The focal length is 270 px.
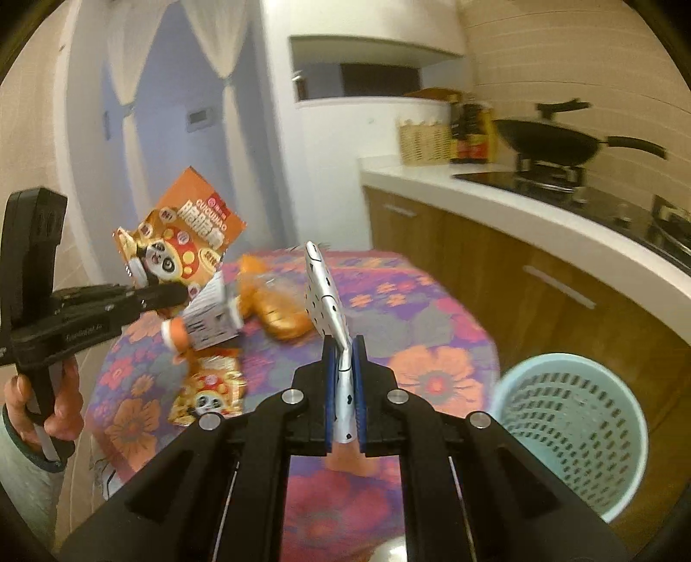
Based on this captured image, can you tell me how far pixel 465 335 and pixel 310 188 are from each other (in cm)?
67.1

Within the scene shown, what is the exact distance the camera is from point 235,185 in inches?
38.82

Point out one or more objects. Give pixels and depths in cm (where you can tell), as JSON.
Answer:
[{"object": "white printed carton", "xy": [212, 320], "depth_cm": 25.8}, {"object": "floral tablecloth", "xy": [432, 311], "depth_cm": 32.8}, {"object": "pale green perforated wastebasket", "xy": [575, 428]}]

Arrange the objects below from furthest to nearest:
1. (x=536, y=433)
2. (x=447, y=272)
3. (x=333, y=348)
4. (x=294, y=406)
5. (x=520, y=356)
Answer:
(x=447, y=272) → (x=520, y=356) → (x=536, y=433) → (x=333, y=348) → (x=294, y=406)

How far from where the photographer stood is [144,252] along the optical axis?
0.159 meters

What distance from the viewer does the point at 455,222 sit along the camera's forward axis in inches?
20.39

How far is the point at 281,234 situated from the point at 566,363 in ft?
3.778

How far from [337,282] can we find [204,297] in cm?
20.9

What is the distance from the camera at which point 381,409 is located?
0.076 meters

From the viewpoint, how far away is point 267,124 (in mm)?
874

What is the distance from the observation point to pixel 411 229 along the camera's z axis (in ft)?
2.275

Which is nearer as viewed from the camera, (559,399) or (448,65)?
(559,399)

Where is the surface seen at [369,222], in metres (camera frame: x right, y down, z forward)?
(0.090, -0.209, 0.930)

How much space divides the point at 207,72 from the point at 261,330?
3.694 feet

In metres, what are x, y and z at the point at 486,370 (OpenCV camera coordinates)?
(0.150, 0.093, 0.241)

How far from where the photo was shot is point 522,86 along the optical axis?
61.1 cm

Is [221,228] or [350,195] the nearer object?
[221,228]

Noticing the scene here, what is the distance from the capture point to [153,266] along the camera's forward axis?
165 mm
